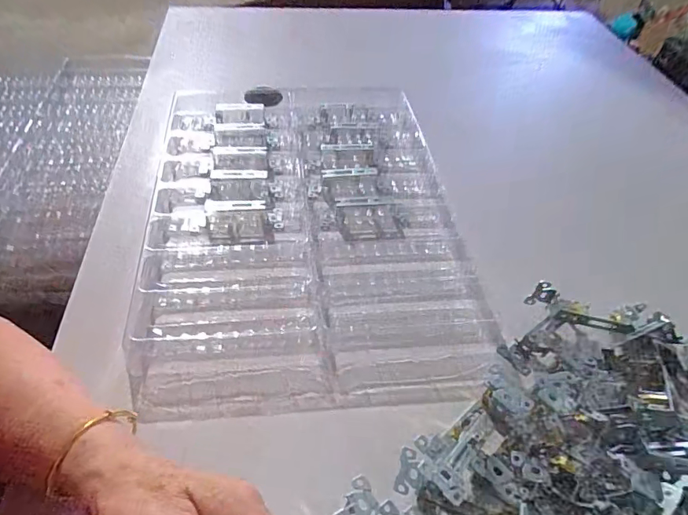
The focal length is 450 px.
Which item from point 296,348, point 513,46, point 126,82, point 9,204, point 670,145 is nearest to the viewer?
point 296,348

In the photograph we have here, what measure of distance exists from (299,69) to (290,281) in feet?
3.20

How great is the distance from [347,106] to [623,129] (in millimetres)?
739

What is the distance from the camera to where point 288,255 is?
0.50m

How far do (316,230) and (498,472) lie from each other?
0.984 ft

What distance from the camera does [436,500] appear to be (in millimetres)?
342

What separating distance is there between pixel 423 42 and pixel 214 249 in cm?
83.1

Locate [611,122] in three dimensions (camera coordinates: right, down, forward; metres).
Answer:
(0.597, -0.305, 1.069)

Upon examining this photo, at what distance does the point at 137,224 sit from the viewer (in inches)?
22.52

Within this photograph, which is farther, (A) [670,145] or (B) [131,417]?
(A) [670,145]

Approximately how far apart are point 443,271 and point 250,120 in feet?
1.14

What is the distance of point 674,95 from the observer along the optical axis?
1039 millimetres

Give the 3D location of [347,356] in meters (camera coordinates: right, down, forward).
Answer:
(0.003, 0.091, 0.420)

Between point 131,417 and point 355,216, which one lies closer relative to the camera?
point 131,417

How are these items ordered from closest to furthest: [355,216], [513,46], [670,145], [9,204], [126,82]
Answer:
[355,216]
[9,204]
[126,82]
[513,46]
[670,145]

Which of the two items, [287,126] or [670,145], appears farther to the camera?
[670,145]

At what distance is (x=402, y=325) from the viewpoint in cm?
44.9

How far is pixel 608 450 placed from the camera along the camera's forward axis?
34.7 centimetres

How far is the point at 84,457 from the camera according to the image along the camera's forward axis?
10.18 inches

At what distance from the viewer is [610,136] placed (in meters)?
1.09

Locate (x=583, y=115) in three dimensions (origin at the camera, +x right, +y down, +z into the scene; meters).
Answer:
(0.538, -0.321, 1.072)

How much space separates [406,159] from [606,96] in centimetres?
67.6

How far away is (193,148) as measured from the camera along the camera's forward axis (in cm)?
59.8
